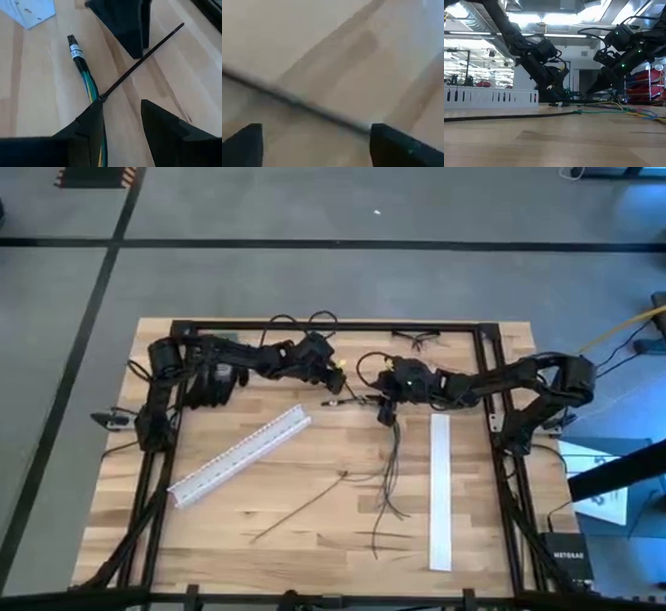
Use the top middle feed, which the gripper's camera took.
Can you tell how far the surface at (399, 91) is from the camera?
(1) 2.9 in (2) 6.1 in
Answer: 2
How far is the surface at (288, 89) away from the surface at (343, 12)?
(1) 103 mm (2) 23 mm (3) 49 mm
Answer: 3
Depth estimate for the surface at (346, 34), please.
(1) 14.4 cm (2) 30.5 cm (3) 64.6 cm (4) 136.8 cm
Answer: 1
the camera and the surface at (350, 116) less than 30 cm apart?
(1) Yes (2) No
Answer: 1
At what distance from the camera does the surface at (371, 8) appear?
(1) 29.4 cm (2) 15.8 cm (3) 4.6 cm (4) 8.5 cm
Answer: 2
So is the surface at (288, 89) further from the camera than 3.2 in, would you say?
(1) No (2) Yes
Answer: 2
